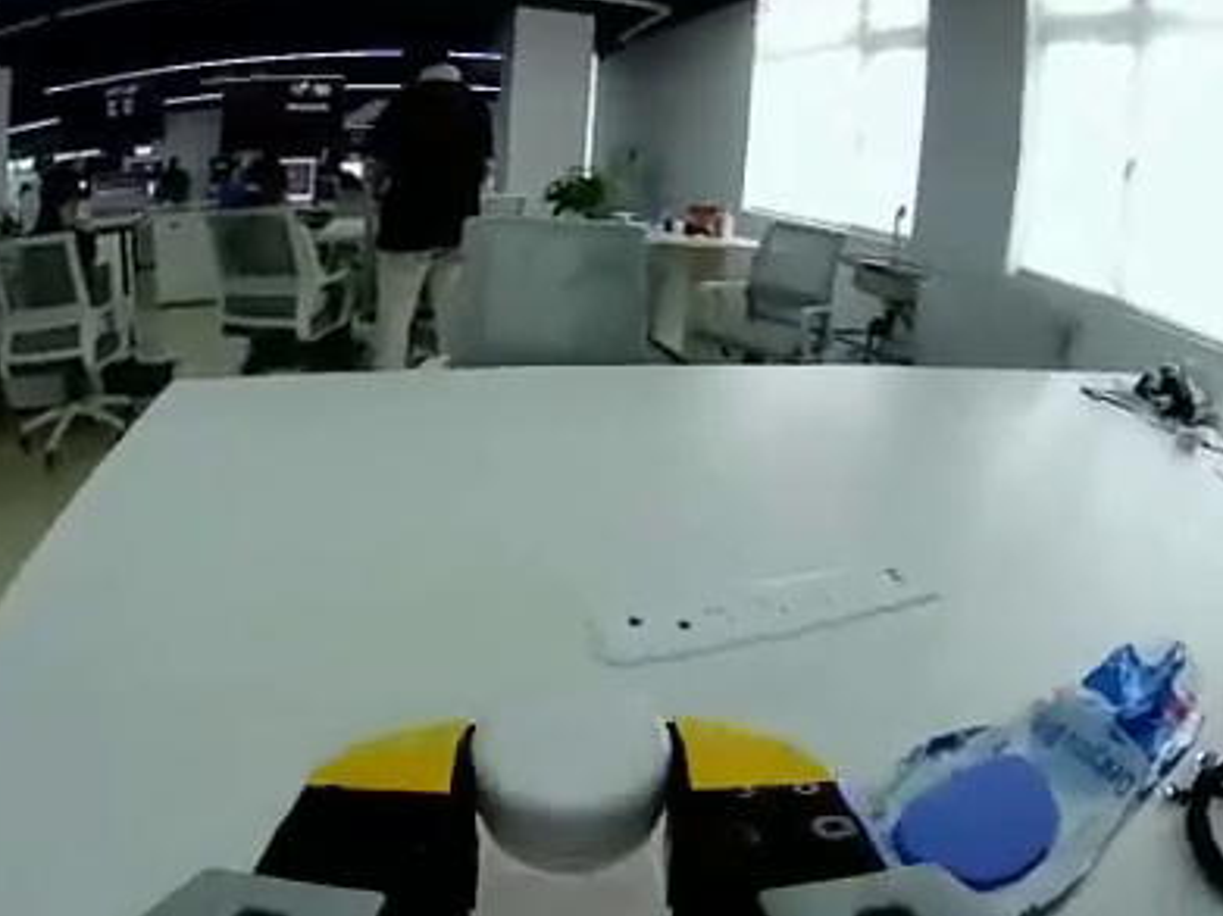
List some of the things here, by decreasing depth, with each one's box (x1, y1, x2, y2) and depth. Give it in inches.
green potted plant: [544, 166, 610, 219], 138.5 in
gray office chair: [691, 222, 845, 363], 114.0 in
gray office chair: [210, 209, 353, 341], 94.1 in
gray office chair: [450, 216, 651, 366], 61.2 in
white power strip: [594, 569, 938, 666], 17.6 in

